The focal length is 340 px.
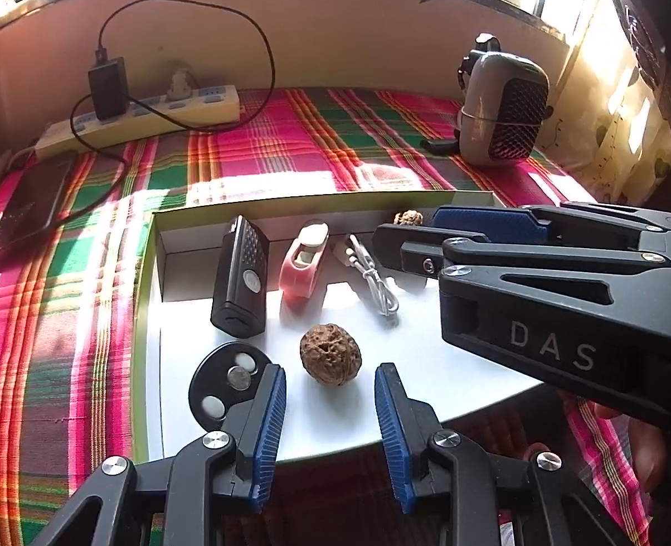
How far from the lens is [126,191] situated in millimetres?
250

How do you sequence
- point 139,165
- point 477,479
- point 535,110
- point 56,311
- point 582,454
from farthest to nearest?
point 535,110
point 139,165
point 56,311
point 582,454
point 477,479

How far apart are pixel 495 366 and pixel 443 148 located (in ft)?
0.865

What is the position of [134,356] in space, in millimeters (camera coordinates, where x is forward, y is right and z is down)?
(120, -82, 33)

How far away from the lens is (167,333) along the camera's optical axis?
16.6 centimetres

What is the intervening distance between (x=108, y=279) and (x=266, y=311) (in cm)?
11.1

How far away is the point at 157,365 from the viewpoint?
0.150 meters

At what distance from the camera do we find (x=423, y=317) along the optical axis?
0.647ft

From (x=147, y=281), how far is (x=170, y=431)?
0.076m

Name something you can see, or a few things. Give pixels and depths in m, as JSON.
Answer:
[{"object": "walnut", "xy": [330, 354], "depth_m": 0.148}]

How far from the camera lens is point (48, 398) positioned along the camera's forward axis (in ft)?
0.421

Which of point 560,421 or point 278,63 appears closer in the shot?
point 560,421

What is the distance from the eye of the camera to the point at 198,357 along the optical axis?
0.527 ft

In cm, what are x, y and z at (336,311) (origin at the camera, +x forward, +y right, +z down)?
(19.2, 0.0, 2.2)

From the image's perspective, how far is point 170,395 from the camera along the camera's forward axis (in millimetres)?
144

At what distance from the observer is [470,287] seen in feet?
0.236

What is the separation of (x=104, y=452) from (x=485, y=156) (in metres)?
0.397

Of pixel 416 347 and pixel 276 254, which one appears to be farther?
pixel 276 254
